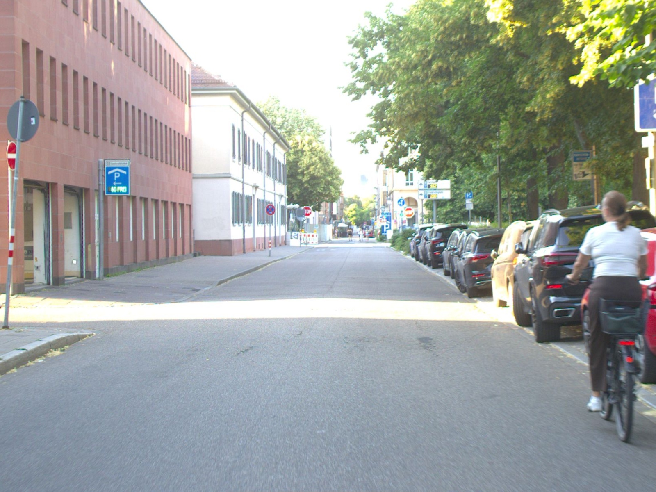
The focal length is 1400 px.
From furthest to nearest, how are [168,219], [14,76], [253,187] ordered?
[253,187] → [168,219] → [14,76]

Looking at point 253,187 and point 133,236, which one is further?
point 253,187

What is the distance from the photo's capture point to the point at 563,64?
30.0 m

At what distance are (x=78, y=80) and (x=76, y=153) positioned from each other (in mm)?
2052

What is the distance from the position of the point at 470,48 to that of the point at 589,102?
2.99 m

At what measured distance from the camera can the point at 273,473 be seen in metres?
8.75

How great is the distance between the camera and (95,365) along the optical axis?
53.3 feet

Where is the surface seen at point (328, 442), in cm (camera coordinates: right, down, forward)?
(1, 140, 1008)

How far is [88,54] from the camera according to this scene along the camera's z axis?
1446 inches

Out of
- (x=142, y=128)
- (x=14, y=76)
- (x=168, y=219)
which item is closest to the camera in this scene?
(x=14, y=76)

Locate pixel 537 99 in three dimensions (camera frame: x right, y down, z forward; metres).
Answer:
(5.24, -3.66, 35.23)

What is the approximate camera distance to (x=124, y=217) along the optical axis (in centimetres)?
4209

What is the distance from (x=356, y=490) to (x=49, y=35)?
2531 centimetres

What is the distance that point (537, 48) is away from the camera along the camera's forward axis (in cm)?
3331

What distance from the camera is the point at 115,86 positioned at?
134ft

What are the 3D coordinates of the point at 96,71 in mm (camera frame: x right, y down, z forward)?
(-6240, -4655, 37772)

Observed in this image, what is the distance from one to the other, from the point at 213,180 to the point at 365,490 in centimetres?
6262

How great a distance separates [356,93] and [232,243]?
22678mm

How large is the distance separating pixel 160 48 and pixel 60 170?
736 inches

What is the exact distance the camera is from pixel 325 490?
829 centimetres

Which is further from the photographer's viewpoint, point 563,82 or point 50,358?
point 563,82

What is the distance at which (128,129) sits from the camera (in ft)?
142

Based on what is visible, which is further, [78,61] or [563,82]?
[78,61]
